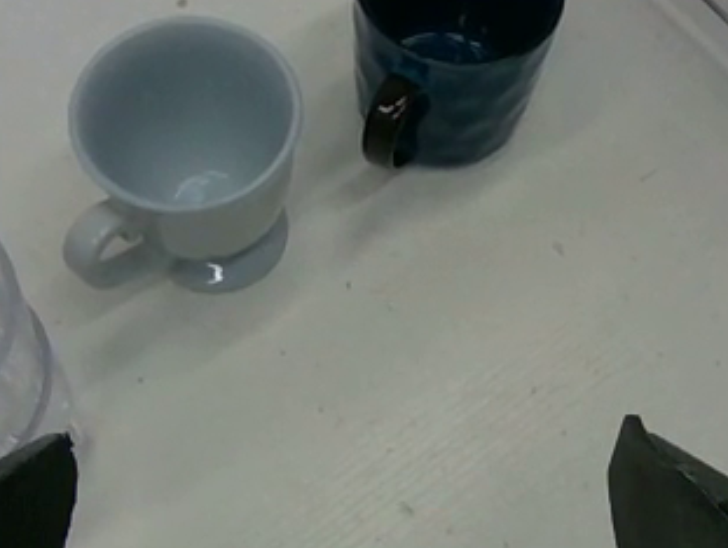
**From the camera's viewpoint, is the point at (548, 429) closer in than the point at (586, 144)? (Y/N)**
Y.

**Can you tell if the point at (387, 331) is more than 96 cm away from the camera? (Y/N)**
N.

**Which one is closer to the lens, the point at (293, 48) or the point at (410, 446), in this image?**
The point at (410, 446).

**Along the viewing direction, how far away is the point at (584, 122), in centimetres?**
46.1 cm.

**Report the depth value at the point at (633, 268). Use centimetres.**
42.7 cm.

